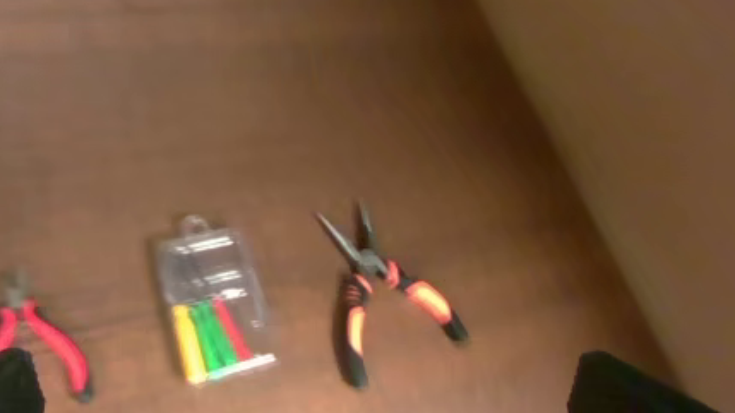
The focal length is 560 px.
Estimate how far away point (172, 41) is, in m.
0.555
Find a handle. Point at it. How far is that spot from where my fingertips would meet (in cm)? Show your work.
Where the fingertips would meet: pixel (302, 378), depth ≈ 9.5 cm
Handle: pixel (59, 341), depth ≈ 38.4 cm
Forward = object depth - fingertip depth = 38.4 - 9.5 = 28.9 cm
Right of the fingertips ≈ -17.0 cm
Down from the fingertips ≈ 8.2 cm
Total distance = √(forward² + right² + down²) = √(28.9² + (-17.0)² + 8.2²) = 34.5 cm
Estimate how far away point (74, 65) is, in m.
0.509
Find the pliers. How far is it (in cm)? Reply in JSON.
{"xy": [370, 264], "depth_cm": 48.5}
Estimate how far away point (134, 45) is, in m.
0.539
